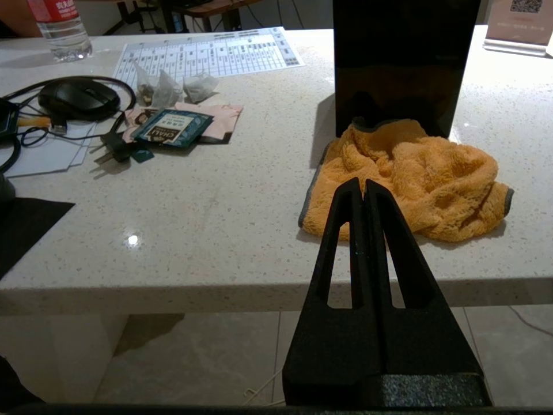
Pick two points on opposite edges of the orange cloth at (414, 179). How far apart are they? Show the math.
Real size ≈ 17.3 cm
Opposite edges: (316, 175), (502, 184)
Apparent size = sqrt((502 - 316)^2 + (184 - 175)^2) = 186 px
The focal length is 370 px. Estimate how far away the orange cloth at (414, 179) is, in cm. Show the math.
Distance = focal length * real size / apparent size = 370 * 17.3 / 186 = 34.4 cm
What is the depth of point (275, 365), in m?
1.068
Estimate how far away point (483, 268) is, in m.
0.296
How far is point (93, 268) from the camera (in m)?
0.303
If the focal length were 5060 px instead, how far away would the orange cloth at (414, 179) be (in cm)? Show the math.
Distance = focal length * real size / apparent size = 5060 * 17.3 / 186 = 470.6 cm
